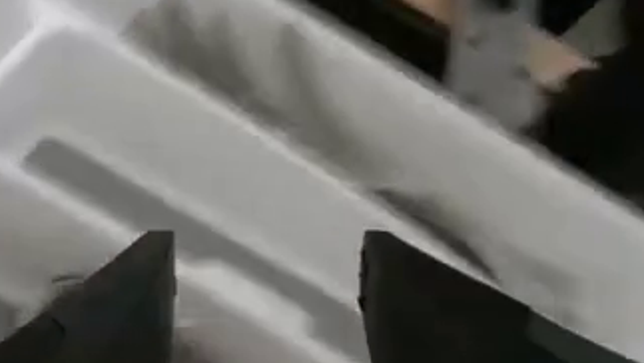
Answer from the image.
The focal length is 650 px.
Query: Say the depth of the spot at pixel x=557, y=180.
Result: Its depth is about 25.5 centimetres.
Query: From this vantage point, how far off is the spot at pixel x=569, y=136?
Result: Looks like 32.3 centimetres.
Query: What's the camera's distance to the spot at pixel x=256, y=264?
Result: Roughly 20.6 centimetres from the viewpoint.
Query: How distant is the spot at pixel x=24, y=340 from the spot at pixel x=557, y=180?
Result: I'd say 22.3 centimetres.
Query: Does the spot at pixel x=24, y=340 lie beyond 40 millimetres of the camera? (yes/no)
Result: yes
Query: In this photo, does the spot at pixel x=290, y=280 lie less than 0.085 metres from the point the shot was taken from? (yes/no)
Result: no
